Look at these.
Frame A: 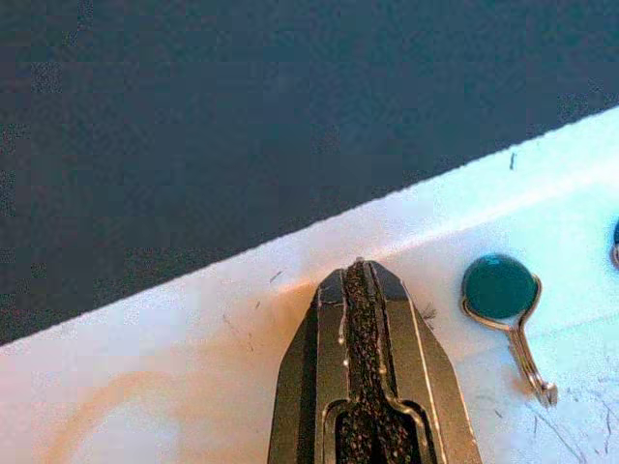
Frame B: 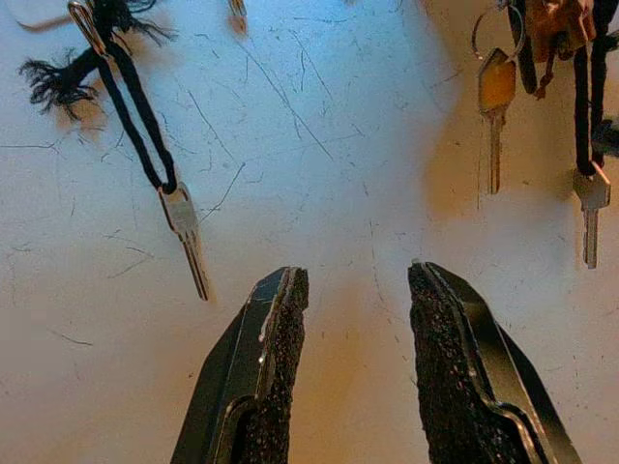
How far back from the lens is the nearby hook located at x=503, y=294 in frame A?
4.1 inches

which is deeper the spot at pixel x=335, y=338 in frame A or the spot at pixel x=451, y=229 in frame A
the spot at pixel x=451, y=229 in frame A

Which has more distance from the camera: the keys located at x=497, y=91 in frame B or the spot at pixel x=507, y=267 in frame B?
the spot at pixel x=507, y=267 in frame B

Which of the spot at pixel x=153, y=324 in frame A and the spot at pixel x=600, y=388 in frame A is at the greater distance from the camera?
the spot at pixel x=153, y=324 in frame A

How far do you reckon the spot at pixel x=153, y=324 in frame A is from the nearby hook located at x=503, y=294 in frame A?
4.1 inches

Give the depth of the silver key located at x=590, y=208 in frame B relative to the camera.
6.1 inches

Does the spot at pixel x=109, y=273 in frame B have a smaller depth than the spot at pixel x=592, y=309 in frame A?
no

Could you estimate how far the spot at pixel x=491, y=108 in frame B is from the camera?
5.6 inches

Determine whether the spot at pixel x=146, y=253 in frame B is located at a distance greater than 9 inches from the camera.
no

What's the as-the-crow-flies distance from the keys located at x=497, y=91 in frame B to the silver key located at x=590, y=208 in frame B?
2.5 inches

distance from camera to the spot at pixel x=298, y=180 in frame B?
5.6 inches

